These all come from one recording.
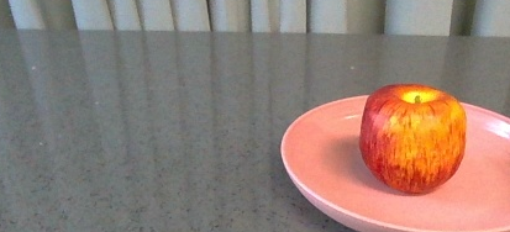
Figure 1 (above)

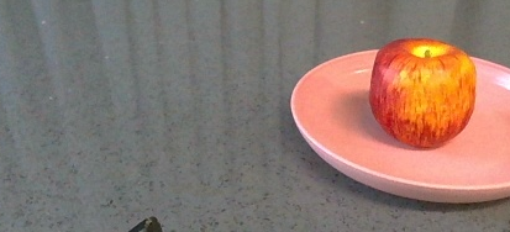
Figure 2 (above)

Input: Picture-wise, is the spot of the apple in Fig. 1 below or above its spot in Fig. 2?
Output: below
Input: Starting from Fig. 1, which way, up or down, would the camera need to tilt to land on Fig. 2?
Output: down
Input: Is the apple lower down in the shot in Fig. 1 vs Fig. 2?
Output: yes
